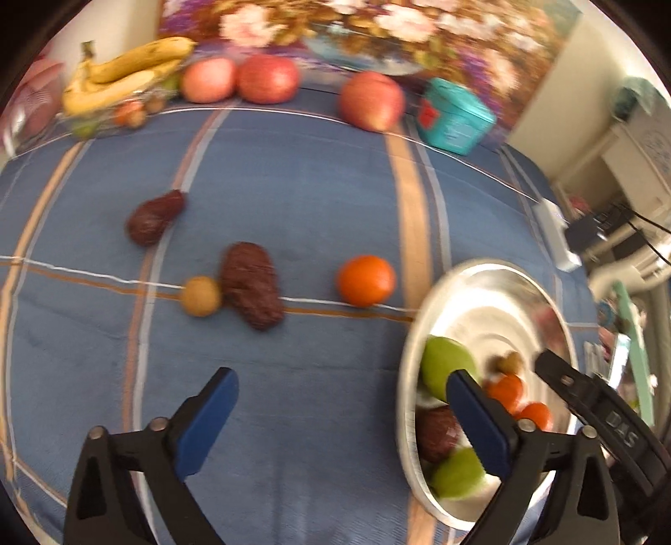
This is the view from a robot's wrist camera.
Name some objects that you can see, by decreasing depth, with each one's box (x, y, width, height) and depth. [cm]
- teal container: [416, 78, 81, 77], 23.6 cm
- red apple: [338, 71, 67, 61], 21.6 cm
- round metal tray: [397, 260, 180, 270], 21.1 cm
- small brown longan: [497, 351, 28, 24], 17.6 cm
- orange cherry tomato: [486, 374, 38, 41], 15.8 cm
- orange cherry tomato: [515, 402, 38, 29], 15.7 cm
- green fruit: [421, 337, 59, 65], 15.3 cm
- dried red date: [219, 242, 65, 89], 14.1 cm
- dried red date: [126, 189, 60, 58], 13.6 cm
- green fruit: [431, 448, 55, 52], 12.3 cm

